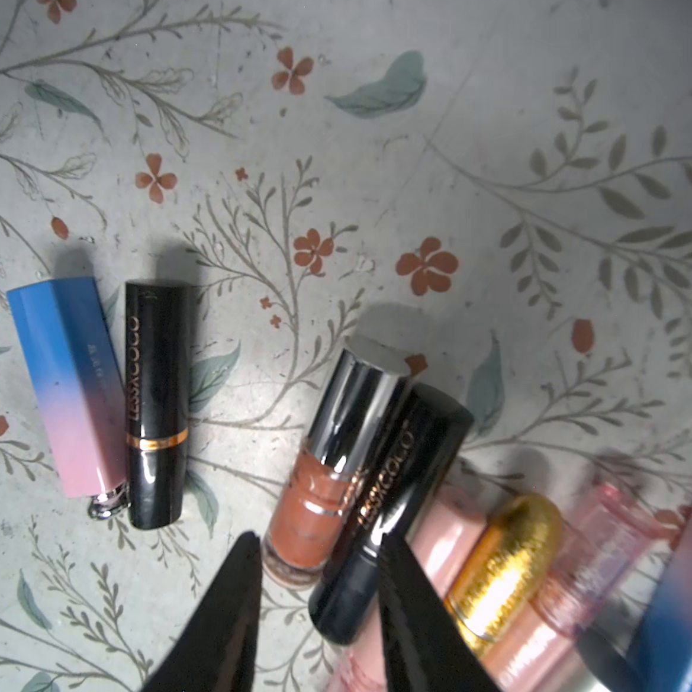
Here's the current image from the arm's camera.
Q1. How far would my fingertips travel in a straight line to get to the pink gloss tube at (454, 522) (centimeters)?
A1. 4.2 cm

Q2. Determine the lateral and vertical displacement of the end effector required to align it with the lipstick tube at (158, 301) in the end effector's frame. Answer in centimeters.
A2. left 5.0 cm / up 4.2 cm

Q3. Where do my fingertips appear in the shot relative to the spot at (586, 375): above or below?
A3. below

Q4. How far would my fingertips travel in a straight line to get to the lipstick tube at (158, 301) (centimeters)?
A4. 8.0 cm

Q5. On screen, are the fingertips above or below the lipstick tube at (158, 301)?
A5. below

